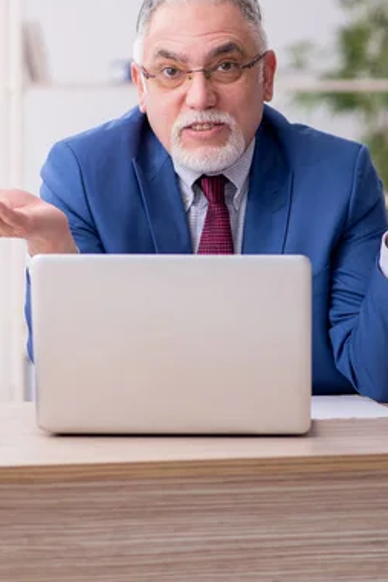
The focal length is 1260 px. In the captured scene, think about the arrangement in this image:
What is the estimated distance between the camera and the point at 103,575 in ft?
4.67

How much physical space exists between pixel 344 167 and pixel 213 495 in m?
1.06

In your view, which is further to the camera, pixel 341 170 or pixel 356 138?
pixel 356 138

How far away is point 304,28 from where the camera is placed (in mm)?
6293

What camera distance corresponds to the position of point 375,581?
146 cm

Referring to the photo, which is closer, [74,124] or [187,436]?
[187,436]

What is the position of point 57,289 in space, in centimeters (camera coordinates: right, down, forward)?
(-17, 0, 154)

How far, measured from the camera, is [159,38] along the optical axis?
2279 millimetres

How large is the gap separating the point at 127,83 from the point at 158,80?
2.99 m

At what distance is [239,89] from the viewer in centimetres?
231

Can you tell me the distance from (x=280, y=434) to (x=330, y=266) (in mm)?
764

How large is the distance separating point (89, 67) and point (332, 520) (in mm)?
4959

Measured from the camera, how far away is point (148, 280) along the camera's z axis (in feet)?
5.00

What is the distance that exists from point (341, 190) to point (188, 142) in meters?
0.30

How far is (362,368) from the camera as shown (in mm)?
2055

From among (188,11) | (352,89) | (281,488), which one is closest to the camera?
(281,488)

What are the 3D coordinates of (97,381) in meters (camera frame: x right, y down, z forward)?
(-0.12, 0.11, 1.55)

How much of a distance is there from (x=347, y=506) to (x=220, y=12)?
44.3 inches

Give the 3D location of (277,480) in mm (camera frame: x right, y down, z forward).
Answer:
(95, 217, 1443)

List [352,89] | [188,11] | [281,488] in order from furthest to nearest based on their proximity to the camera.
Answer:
[352,89] > [188,11] > [281,488]

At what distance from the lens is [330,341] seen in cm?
224

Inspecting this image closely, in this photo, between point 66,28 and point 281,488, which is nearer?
point 281,488

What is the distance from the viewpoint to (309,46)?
6.18m
